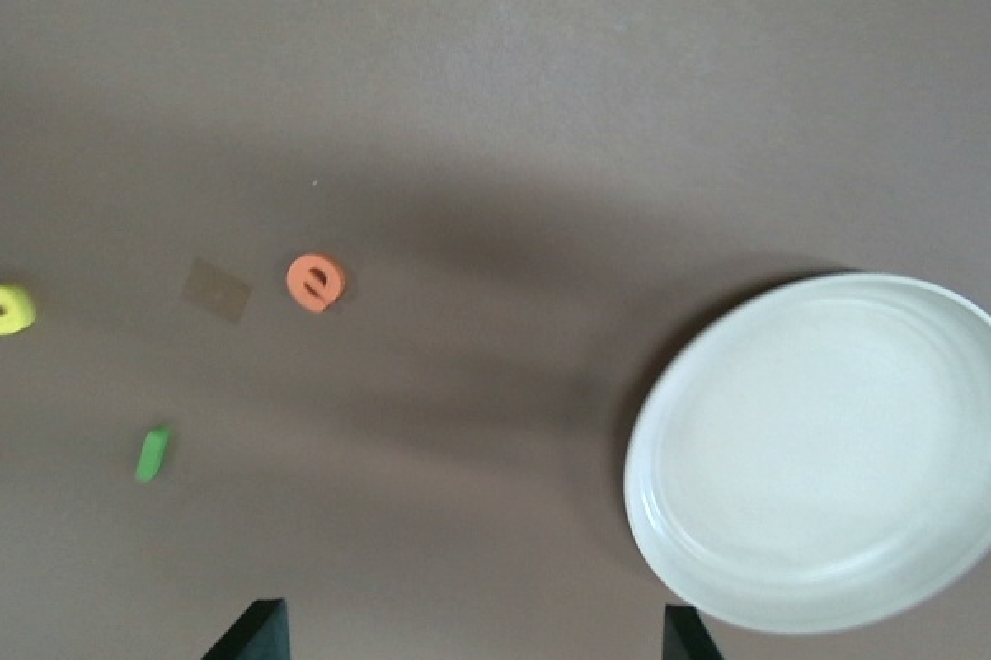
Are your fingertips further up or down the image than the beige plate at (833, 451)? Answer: down
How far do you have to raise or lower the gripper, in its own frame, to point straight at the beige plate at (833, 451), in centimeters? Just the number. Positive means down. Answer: -0.6
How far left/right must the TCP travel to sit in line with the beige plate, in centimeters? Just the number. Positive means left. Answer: -17.3
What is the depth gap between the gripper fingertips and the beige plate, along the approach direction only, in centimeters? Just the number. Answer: 16.6
